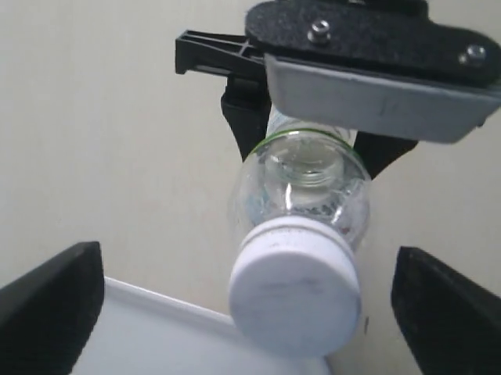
**Question:** How much approach distance remains between the fingertips and the white tray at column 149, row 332? Use millimetres. Format: JSON
**Answer:** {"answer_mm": 178}

**Question:** whats the distance to the white bottle cap from the gripper fingers
Use millimetres. Format: JSON
**Answer:** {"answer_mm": 23}

**Question:** Is the white tray sitting left or right of the fingertips? Format: JSON
**Answer:** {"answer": "left"}

**Question:** How far should the fingers shift up or down, in the wrist frame, to be in line with the white tray? Use millimetres. Format: JSON Use signs: + is down.
**Answer:** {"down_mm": 191}

